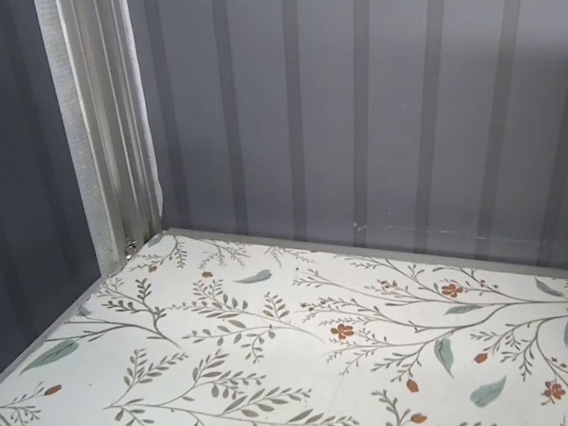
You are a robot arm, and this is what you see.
Q1. I need to know which is nearer the camera, the point at (173, 186) or the point at (420, 301).
(a) the point at (420, 301) (b) the point at (173, 186)
A1. (a) the point at (420, 301)

Q2. distance camera the point at (168, 33)
(a) 21.6cm (b) 45.6cm
A2. (b) 45.6cm

Q3. What's the camera depth reading for the point at (364, 349)?
(a) 34.5cm (b) 21.7cm
A3. (a) 34.5cm

Q4. Camera distance of the point at (12, 414)?
(a) 19.0cm (b) 33.5cm
A4. (b) 33.5cm

Q5. I need to know: is the point at (367, 240) nearer the camera than the point at (390, 318) is?
(a) Yes (b) No
A5. (b) No

